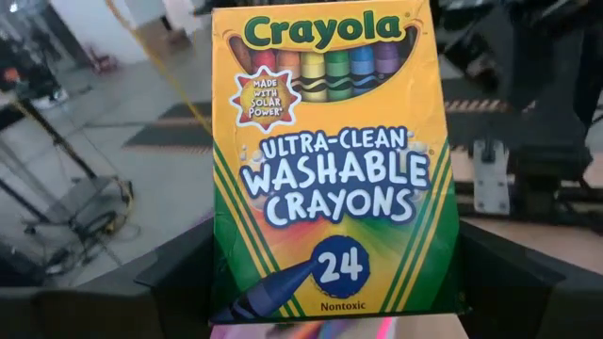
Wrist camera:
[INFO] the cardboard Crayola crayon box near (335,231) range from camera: 8.4cm
